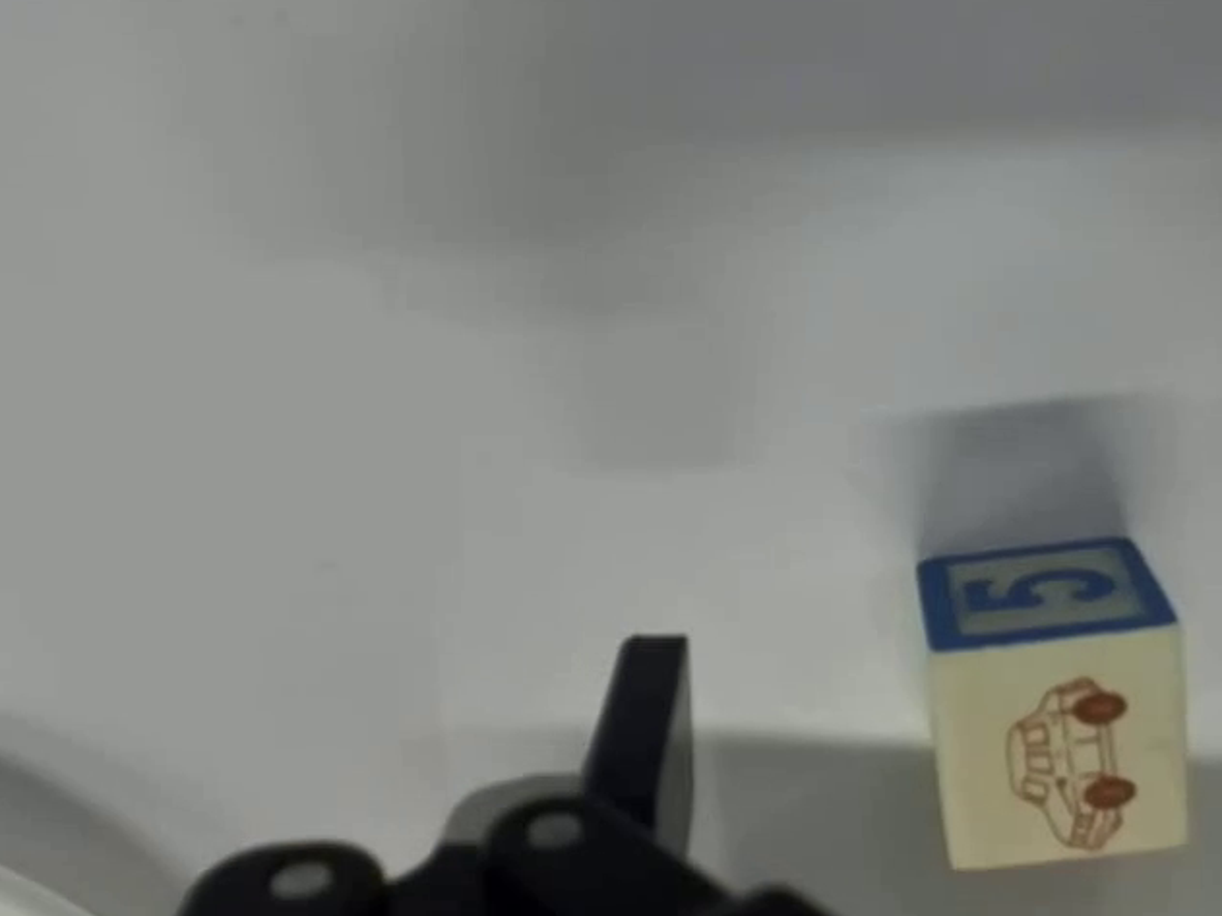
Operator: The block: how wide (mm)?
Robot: 30 millimeters
